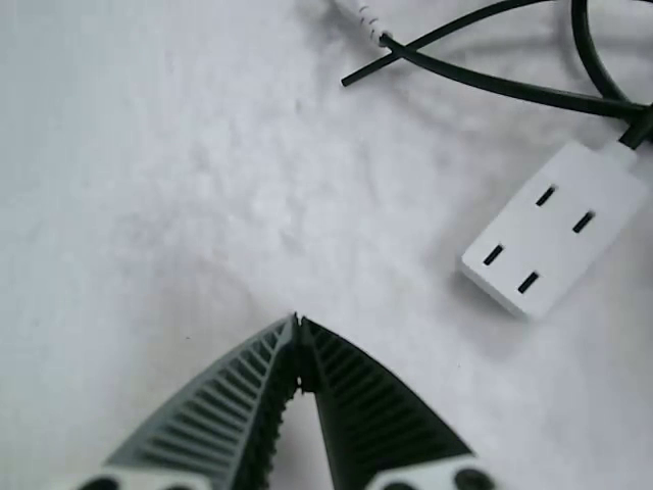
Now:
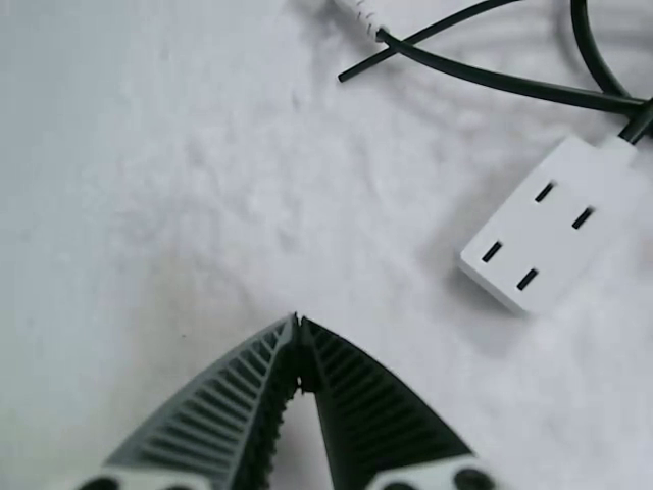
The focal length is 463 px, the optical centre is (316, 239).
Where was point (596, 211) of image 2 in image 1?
[596, 216]
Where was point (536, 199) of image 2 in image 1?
[537, 203]
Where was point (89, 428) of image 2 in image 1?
[92, 429]
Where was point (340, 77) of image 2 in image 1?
[343, 81]
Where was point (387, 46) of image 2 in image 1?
[390, 51]
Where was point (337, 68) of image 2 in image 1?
[340, 73]
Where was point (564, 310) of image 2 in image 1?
[565, 314]
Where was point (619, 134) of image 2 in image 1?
[620, 139]
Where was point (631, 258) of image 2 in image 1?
[631, 262]
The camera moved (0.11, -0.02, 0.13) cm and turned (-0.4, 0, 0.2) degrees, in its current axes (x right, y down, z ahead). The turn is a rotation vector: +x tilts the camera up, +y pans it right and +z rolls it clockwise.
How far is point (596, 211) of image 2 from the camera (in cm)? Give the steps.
Same point in image 1: (596, 216)
Lens distortion: small
With the camera's turn undone = (596, 216) rotated by (0.4, 0, -0.2) degrees = (596, 212)
Shift in y = 212 - 211 = 1 px, too small to triangulate
Estimated depth ≈ 12.7 cm
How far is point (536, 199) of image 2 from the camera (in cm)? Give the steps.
Same point in image 1: (537, 203)
Lens distortion: small
With the camera's turn undone = (537, 203) rotated by (0.4, 0, -0.2) degrees = (537, 199)
Shift in x = 537 - 536 = 1 px, too small to triangulate
Estimated depth ≈ 13.1 cm
